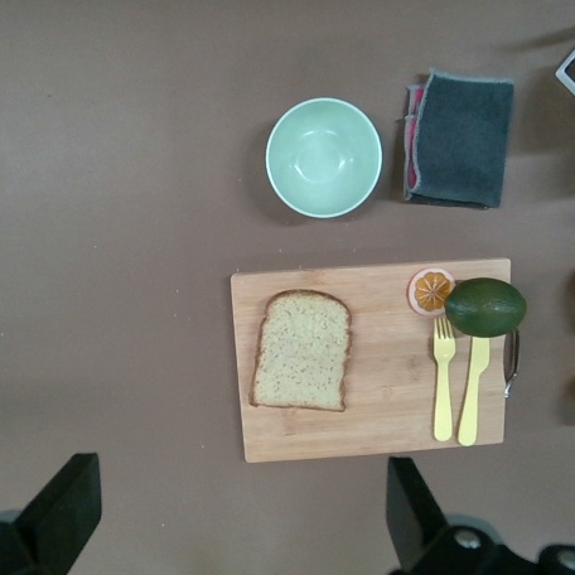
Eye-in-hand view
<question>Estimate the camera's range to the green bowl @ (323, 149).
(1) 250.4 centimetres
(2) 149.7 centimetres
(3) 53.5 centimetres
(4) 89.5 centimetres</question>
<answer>3</answer>
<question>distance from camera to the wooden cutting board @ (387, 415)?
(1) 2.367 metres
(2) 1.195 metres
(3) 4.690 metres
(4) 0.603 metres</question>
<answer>4</answer>
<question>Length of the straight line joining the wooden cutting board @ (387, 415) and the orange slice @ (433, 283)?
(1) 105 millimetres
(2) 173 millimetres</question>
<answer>2</answer>
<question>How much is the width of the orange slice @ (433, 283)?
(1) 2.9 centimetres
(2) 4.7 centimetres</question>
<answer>2</answer>
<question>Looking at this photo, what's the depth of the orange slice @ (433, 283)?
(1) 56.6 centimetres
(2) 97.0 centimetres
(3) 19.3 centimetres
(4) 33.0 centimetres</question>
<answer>1</answer>
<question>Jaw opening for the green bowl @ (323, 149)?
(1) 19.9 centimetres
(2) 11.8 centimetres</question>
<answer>2</answer>
